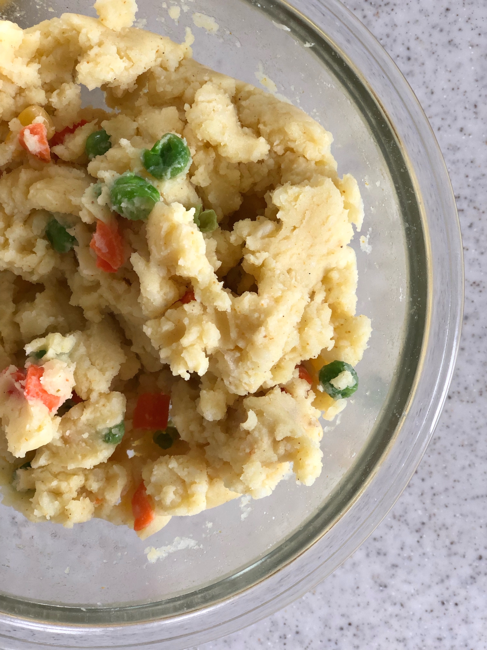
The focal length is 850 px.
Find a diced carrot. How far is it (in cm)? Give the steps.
Pixel: (107, 246)
Endpoints: (104, 221), (111, 272)
Size in pixels = √((111 - 104)² + (272 - 221)²) = 51 px
True size ≈ 1.0 cm
Distance = focal length × true size / size in pixels = 850 × 1.0 / 51 = 16.7 cm
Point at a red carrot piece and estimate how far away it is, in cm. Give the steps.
Pixel: (142, 508)
Endpoints: (142, 481), (142, 529)
Size in pixels = 529 - 481 = 48 px
True size ≈ 1.1 cm
Distance = focal length × true size / size in pixels = 850 × 1.1 / 48 = 19.5 cm
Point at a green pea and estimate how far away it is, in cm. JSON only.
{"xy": [167, 157], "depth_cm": 16.7}
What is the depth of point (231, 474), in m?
0.17
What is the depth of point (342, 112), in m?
0.20
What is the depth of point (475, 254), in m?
0.24
